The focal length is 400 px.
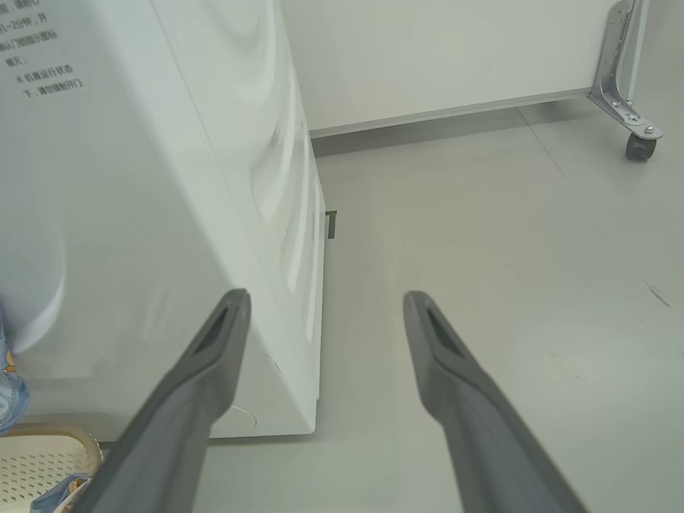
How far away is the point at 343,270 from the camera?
25.45 inches

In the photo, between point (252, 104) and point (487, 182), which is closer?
point (252, 104)

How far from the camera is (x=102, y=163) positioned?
188 millimetres

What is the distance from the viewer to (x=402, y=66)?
2.437 ft

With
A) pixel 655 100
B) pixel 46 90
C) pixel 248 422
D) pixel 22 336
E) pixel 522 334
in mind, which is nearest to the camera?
pixel 46 90

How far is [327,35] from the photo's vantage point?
0.695 meters

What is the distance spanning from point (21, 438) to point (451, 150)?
2.771ft

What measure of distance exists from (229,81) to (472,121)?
0.775m

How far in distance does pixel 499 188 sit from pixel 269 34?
49.4 cm

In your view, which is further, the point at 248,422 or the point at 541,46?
the point at 541,46

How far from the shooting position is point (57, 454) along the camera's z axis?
14.46 inches

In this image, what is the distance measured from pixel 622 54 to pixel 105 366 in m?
0.990

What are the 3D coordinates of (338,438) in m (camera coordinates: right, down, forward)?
(-0.005, 0.209, 0.450)

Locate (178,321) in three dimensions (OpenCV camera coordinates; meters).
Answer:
(-0.120, 0.047, 0.279)

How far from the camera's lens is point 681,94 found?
879 mm

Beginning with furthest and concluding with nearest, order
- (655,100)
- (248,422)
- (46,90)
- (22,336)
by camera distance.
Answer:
(655,100)
(248,422)
(22,336)
(46,90)

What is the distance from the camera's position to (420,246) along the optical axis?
26.13 inches

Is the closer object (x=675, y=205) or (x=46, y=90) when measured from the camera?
(x=46, y=90)

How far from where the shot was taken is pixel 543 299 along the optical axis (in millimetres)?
554

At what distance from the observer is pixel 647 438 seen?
412 millimetres

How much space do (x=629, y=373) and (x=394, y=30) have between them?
2.049ft

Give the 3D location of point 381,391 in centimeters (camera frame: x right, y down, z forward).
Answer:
(4.7, 16.5, 48.6)

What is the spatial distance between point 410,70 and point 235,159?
58.1cm
